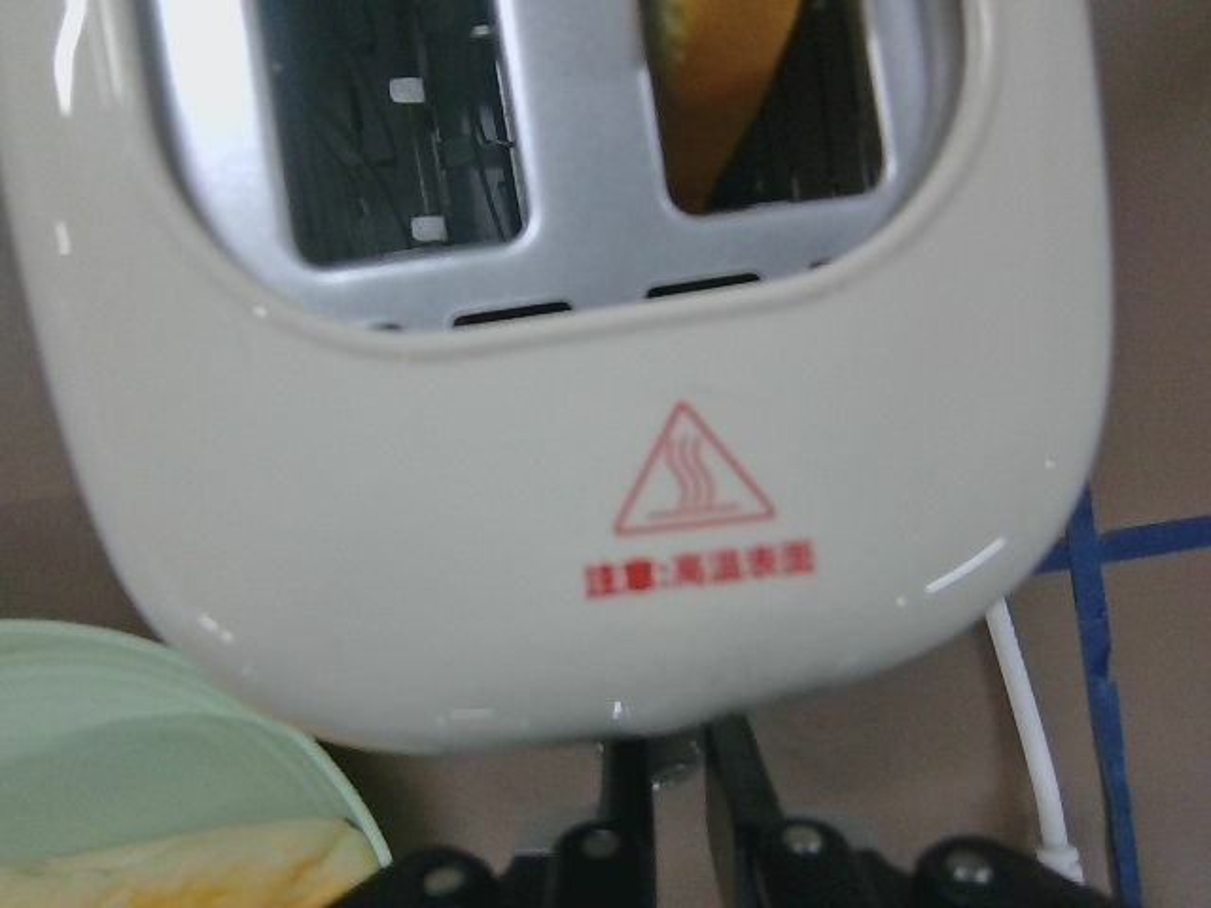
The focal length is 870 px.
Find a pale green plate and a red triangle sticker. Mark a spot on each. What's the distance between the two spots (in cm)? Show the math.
Pale green plate: at (123, 748), depth ≈ 23.7 cm
Red triangle sticker: at (691, 487), depth ≈ 9.7 cm
Gap across the image ≈ 16.2 cm
Depth gap = 23.7 - 9.7 = 14.0 cm
Distance = √(gap across the image² + depth gap²) = √(16.2² + 14.0²) = 21.4 cm
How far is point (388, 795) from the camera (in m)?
0.25
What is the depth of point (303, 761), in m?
0.23
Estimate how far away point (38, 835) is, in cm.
23.5
